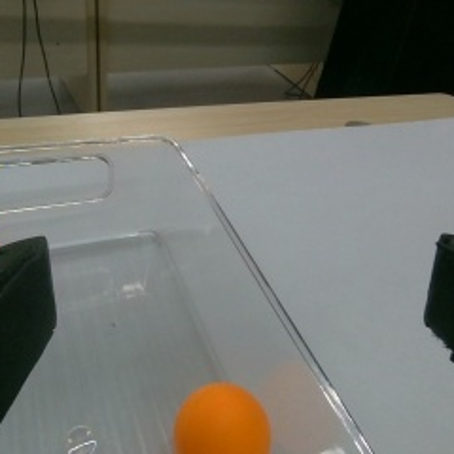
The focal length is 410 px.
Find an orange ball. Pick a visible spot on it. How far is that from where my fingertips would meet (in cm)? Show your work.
Where the fingertips would meet: at (233, 254), depth ~ 11.4 cm
Orange ball: at (222, 420), depth ~ 16.2 cm
Forward = object depth - fingertip depth = 16.2 - 11.4 = 4.8 cm
Right of the fingertips ~ 0.0 cm
Down from the fingertips ~ 6.9 cm
Distance = sqrt(forward**2 + right**2 + down**2) = sqrt(4.8**2 + 0.0**2 + 6.9**2) = 8.4 cm
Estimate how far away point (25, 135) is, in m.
0.40
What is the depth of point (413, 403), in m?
0.22
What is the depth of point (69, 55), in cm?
135.0
